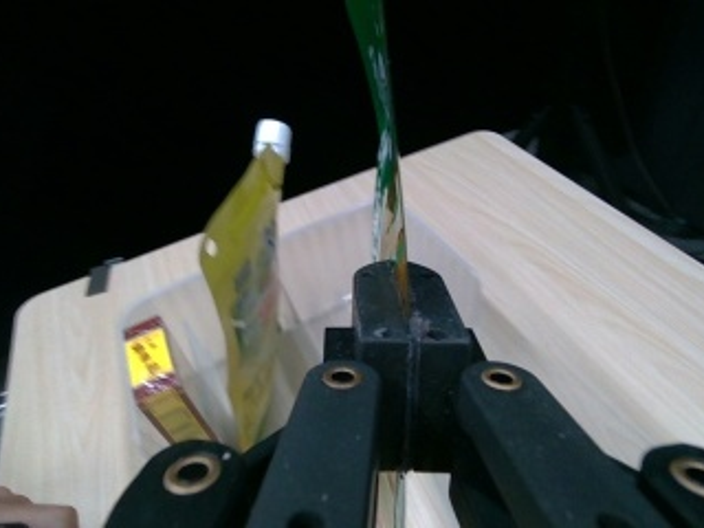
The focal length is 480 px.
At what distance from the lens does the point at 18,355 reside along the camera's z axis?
1.485 ft

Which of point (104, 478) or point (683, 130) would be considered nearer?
point (104, 478)

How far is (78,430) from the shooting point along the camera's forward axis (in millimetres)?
385

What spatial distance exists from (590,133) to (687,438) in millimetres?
1271

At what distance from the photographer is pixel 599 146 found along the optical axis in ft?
4.594

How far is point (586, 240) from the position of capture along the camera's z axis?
1.521 feet

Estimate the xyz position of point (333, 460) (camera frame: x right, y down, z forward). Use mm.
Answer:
(-2, 23, 55)

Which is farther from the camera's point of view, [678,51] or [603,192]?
[603,192]

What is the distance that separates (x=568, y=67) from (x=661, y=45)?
23.0 cm

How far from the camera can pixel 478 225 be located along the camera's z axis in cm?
50.2

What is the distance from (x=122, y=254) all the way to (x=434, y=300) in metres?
1.101

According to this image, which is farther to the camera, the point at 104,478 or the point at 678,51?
the point at 678,51

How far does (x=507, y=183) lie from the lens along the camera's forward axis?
0.547 m

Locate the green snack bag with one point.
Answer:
[386, 122]

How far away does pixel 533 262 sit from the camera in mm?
451

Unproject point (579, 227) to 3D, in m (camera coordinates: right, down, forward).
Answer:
(0.227, -0.036, 0.479)

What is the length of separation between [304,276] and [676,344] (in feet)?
0.974

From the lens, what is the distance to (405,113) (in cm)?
123.9
